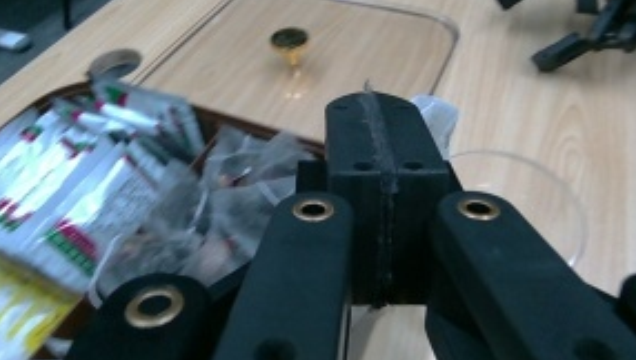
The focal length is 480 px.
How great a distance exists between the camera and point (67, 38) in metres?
0.492

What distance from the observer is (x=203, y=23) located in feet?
1.596

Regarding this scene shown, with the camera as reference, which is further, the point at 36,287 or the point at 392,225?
the point at 36,287

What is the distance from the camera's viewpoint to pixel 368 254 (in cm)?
9.1

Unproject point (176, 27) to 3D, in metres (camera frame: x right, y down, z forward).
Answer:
(-0.144, -0.156, 0.489)

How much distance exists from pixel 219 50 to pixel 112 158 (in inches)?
8.30

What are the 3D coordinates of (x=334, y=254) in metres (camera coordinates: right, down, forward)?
(0.002, 0.010, 0.068)

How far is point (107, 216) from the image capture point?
26.4cm

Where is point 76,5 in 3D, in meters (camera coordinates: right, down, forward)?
(-0.969, -0.703, 1.925)

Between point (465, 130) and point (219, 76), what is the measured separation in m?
0.219

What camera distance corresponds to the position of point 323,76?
16.46 inches

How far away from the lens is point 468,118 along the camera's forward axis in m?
0.373

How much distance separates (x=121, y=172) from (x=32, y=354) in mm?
98

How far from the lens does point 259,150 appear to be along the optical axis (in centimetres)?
27.8

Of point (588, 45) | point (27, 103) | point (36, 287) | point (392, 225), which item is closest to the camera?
point (392, 225)

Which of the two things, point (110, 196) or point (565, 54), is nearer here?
point (110, 196)

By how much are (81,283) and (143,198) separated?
54 mm

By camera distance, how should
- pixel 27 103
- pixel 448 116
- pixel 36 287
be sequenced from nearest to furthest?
pixel 448 116 < pixel 36 287 < pixel 27 103

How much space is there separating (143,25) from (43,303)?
1.062 feet

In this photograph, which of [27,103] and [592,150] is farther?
[27,103]

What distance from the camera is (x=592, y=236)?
0.298m

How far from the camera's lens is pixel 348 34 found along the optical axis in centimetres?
45.6
